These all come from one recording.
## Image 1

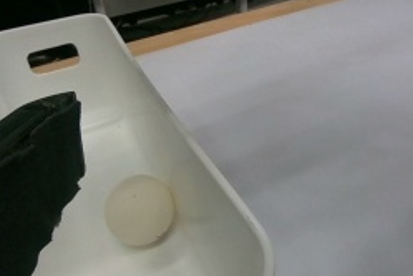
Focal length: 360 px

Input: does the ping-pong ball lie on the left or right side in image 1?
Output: left
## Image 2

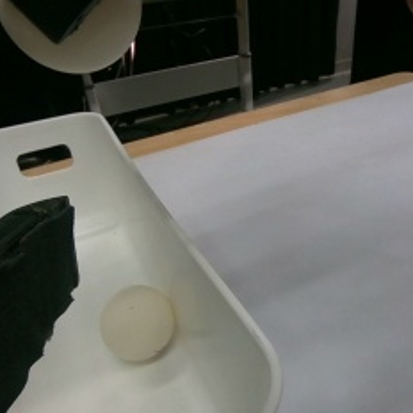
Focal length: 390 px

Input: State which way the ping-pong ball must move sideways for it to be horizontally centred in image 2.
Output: right
